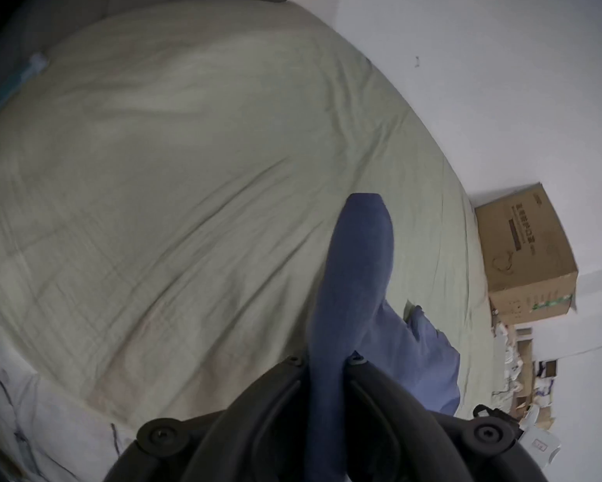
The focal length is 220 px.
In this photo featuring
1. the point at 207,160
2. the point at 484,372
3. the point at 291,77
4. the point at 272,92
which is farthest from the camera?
the point at 484,372

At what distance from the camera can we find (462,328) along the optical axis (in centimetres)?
44.1

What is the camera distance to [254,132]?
0.235m

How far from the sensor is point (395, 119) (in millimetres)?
566

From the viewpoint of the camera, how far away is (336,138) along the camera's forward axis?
0.327 meters

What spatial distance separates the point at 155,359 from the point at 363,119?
0.512m

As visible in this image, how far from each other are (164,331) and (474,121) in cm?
126.0

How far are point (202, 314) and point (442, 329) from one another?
17.42 inches

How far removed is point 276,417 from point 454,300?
557mm

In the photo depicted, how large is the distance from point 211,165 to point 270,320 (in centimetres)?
15.3

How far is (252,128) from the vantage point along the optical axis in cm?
23.5

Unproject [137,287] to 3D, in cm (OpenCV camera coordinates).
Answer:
(-12.1, 3.1, 13.2)

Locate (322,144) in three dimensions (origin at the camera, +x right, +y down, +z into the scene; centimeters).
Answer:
(2.9, -14.0, 30.2)

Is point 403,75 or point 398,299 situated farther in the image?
point 403,75

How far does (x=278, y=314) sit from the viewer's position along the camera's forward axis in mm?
190

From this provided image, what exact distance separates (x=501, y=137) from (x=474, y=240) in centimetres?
56.9

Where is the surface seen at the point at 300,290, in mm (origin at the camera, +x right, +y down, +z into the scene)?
(-1, 48, 211)

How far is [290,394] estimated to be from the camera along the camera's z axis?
6.6 centimetres

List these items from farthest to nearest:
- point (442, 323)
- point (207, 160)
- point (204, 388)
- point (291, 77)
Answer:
point (442, 323)
point (291, 77)
point (207, 160)
point (204, 388)

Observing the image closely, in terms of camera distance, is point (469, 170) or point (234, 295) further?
point (469, 170)

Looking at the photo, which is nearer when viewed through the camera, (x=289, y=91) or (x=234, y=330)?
(x=234, y=330)

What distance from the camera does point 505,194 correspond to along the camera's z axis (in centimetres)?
91.7

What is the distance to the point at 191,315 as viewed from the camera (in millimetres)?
149
